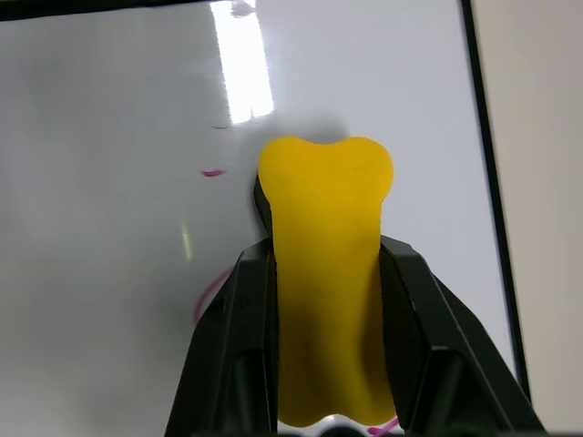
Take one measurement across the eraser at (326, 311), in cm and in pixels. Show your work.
True size: about 6.4 cm
Opposite edges: (325, 143), (327, 415)
Apparent size = sqrt((327 - 325)^2 + (415 - 143)^2) = 272 px
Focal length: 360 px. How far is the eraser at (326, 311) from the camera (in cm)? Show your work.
Depth = focal length * true size / apparent size = 360 * 6.4 / 272 = 8.5 cm
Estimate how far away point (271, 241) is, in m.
0.094
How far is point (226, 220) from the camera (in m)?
0.108
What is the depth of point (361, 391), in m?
0.082
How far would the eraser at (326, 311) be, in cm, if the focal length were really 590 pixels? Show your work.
Depth = focal length * true size / apparent size = 590 * 6.4 / 272 = 13.9 cm
